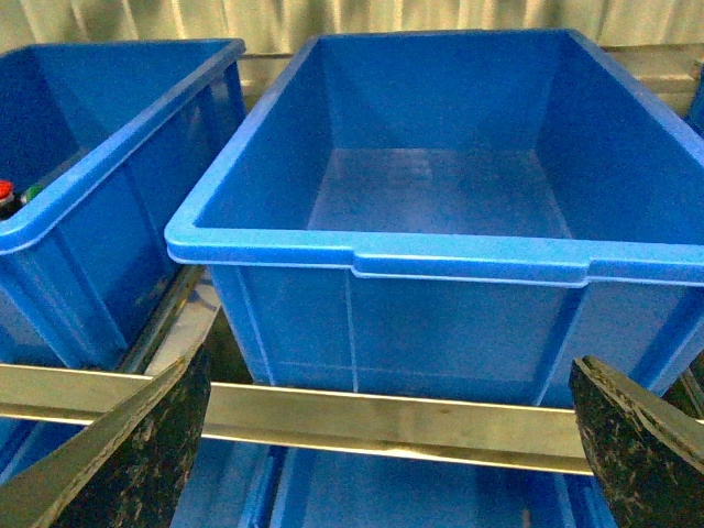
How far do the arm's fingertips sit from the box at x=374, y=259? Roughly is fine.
13cm
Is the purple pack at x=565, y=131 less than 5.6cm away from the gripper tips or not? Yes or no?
The camera can't see the purple pack from here.
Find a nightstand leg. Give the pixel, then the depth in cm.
I can't find the nightstand leg in this picture.
